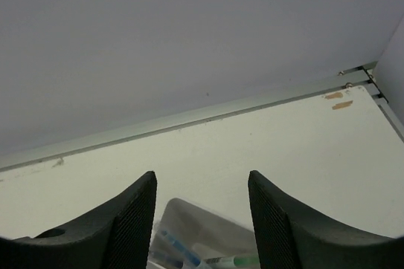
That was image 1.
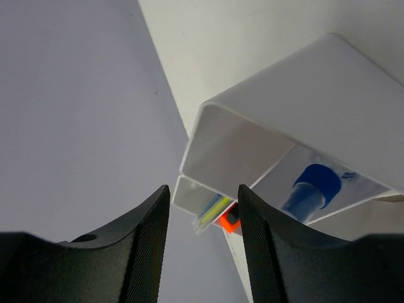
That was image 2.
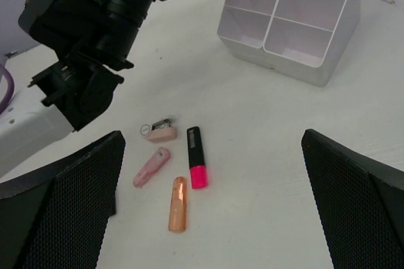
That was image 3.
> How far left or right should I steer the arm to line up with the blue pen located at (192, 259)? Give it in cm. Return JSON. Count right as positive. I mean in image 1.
{"right_cm": -0.8}
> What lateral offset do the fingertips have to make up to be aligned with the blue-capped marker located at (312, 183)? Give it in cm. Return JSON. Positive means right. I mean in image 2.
{"right_cm": 6.2}
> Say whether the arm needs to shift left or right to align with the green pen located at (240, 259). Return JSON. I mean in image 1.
{"value": "right"}
